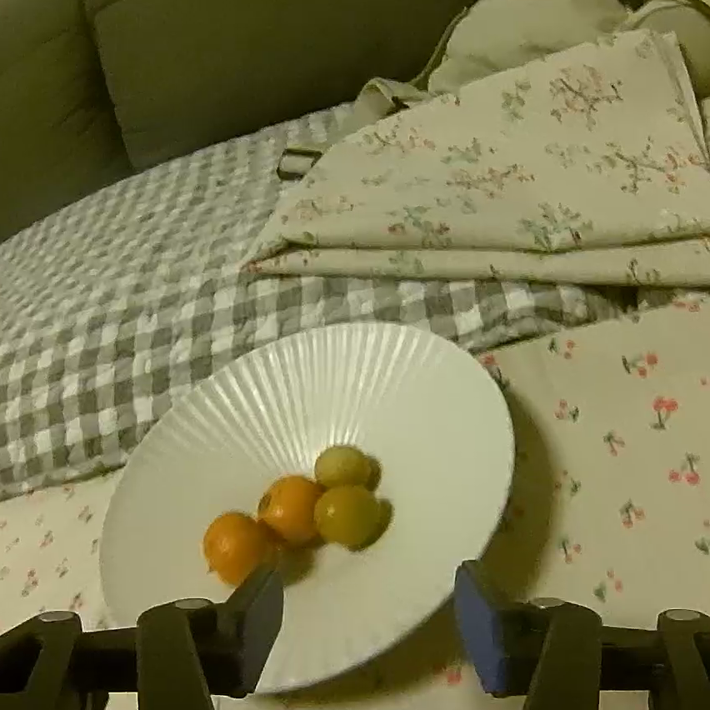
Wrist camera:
[request] Going by the photo, to move the plate at (x=402, y=394) to where the cherry-print cloth at (x=703, y=457) is, would you go right or left?
[reply] right
[request] Which horizontal direction does the orange at (x=287, y=503) take toward the plate at (x=402, y=394) in this image, right or left?
[reply] right
[request] In the image, is the plate at (x=402, y=394) down or up with respect to the yellow-green fruit at (x=347, y=514)?
[reply] up
[request] Going by the picture alone, is the orange at (x=287, y=503) up or down from the plate at (x=402, y=394)? One word.
[reply] down
[request] Compared with 5.6 cm, is the yellow-green fruit at (x=347, y=514) wider? (yes/no)
[reply] no
[request] To reach the yellow-green fruit at (x=347, y=514), does the cherry-print cloth at (x=703, y=457) need to go left or right, judging by the image?
[reply] left
[request] Please say whether the orange at (x=287, y=503) is narrow enough for gripper fingers that open to 1 cm. (yes/no)
[reply] no
